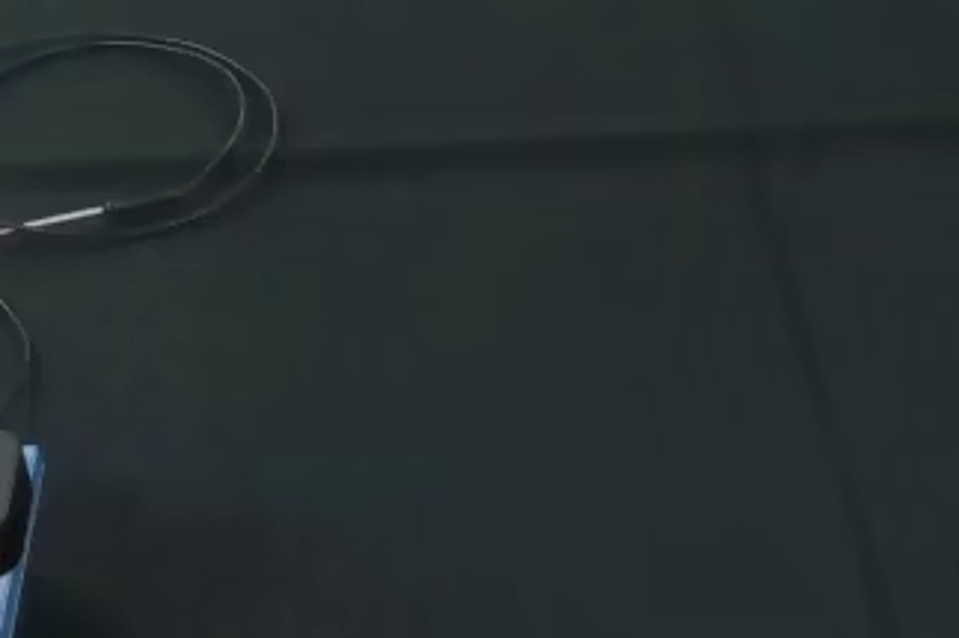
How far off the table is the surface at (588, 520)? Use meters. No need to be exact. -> 0.00 meters
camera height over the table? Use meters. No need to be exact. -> 0.50 meters
